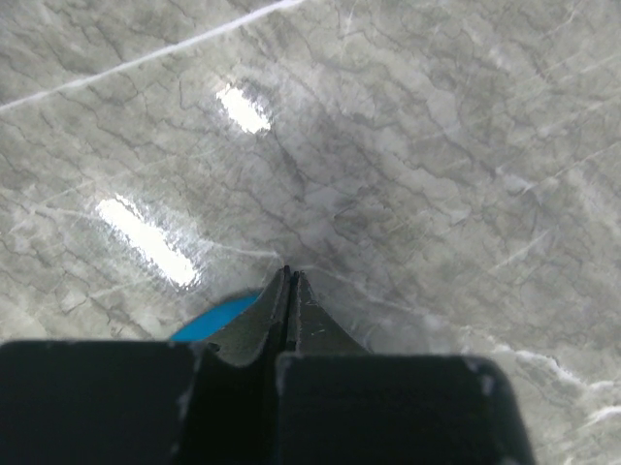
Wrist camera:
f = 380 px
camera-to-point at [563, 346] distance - 7 inches
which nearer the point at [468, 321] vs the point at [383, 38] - the point at [383, 38]
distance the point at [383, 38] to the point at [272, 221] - 3 inches
